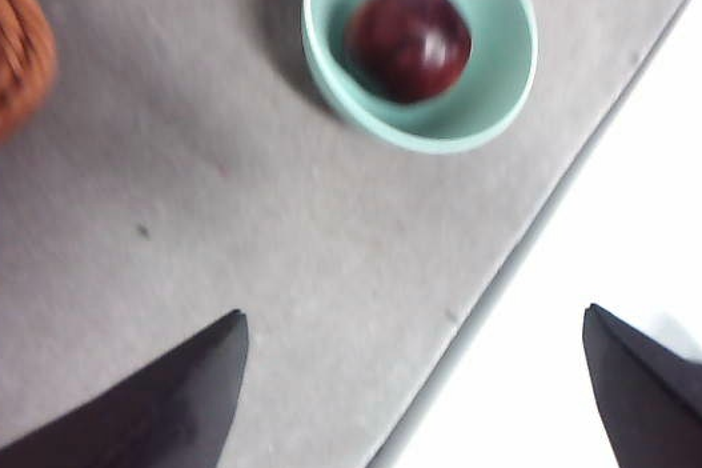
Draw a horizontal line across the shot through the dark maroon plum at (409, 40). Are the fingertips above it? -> No.
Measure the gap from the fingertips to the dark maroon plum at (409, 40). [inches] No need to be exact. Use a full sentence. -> The distance separating the dark maroon plum at (409, 40) from the fingertips is 7 inches.
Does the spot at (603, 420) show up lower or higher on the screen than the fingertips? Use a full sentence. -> The spot at (603, 420) is lower in the image.
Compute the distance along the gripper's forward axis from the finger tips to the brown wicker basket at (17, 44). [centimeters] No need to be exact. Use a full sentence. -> In the pointing direction, the distance still to close between the jaws and the brown wicker basket at (17, 44) is 10 centimeters.
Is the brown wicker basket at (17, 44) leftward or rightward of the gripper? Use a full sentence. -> Horizontally, the brown wicker basket at (17, 44) is offset from the gripper to the left.
